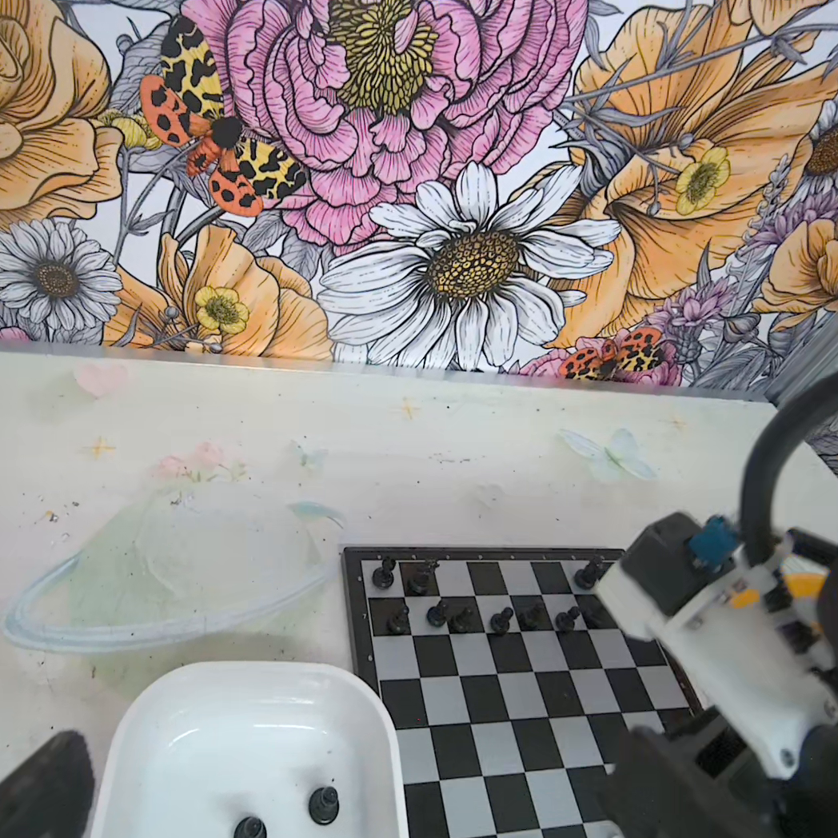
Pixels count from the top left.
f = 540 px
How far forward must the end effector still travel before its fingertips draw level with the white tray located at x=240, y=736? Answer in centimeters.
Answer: 18.8 centimeters
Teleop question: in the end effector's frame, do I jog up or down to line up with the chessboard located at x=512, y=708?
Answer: Down
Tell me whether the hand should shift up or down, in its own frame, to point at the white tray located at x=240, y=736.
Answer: Down
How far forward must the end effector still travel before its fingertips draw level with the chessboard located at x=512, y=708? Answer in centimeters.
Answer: 22.0 centimeters
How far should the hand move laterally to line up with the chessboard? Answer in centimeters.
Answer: Right: 12.0 centimeters
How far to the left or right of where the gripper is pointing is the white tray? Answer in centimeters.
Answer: Left: 7.6 centimeters
